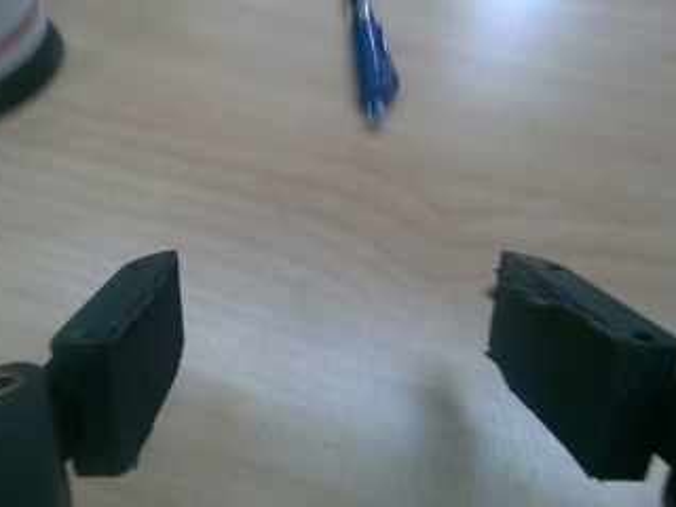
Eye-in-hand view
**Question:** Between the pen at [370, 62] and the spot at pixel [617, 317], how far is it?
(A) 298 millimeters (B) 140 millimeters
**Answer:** B

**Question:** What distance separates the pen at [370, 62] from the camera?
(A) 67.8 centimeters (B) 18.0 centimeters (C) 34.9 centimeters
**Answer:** B

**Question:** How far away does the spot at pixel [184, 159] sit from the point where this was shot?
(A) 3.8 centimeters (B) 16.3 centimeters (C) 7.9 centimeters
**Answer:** B

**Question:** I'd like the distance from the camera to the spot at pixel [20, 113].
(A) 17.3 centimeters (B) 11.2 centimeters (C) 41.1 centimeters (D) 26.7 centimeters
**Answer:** A

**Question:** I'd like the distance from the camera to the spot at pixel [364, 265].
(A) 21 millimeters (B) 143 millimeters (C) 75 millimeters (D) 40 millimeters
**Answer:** B

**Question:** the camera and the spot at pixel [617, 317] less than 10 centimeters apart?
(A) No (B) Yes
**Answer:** B

